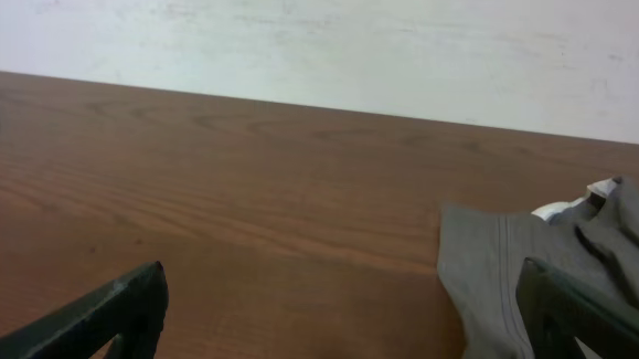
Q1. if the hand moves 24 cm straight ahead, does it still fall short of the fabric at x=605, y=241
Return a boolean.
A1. False

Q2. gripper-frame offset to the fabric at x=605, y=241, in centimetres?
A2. 23.8 cm right, 12.9 cm down, 18.9 cm forward

